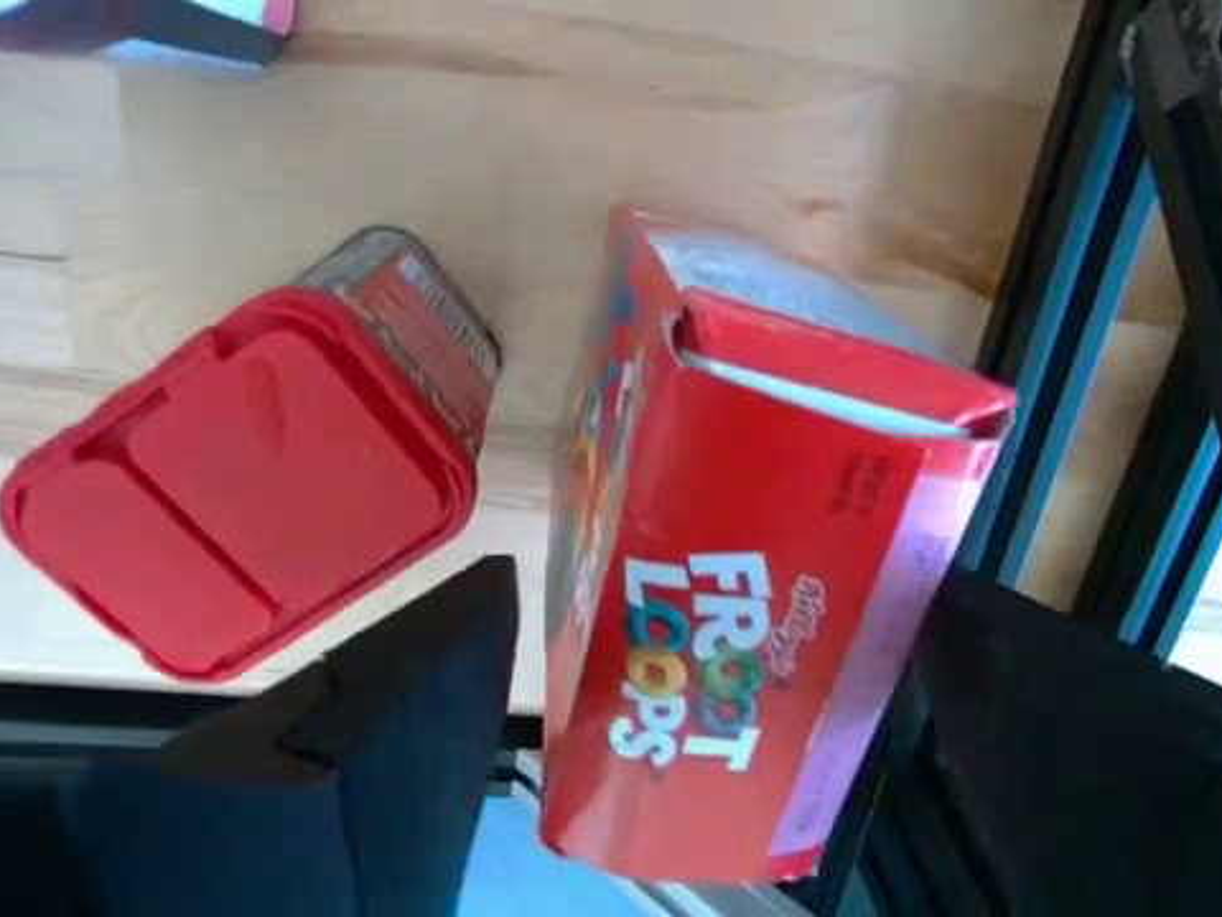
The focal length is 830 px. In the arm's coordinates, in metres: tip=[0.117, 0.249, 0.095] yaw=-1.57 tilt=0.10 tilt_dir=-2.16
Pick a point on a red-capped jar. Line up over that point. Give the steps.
Red-capped jar: at (243, 485)
Spot straight below the gripper: (724, 596)
Error right in the picture ≈ -0.068 m
Error up in the picture ≈ 0.007 m
Picture right, in the arm's axes = (cos(yaw), sin(yaw)) = (cos(-1.57), sin(-1.57)) = (0.001, -1.000)
Picture up, in the arm's axes = (-sin(yaw), cos(yaw)) = (1.000, 0.001)
Move = error right × picture right + error up × picture up = -0.068 × (0.001, -1.000) + 0.007 × (1.000, 0.001) = (0.007, 0.068) m
Goal = tip + move = (0.117, 0.249) + (0.007, 0.068) = (0.124, 0.317) m
Distance to move = √(0.007² + 0.068²) = 0.068 m
Lined up before the move (within 0.02 m)? 0.068 ≥ 0.02, so no
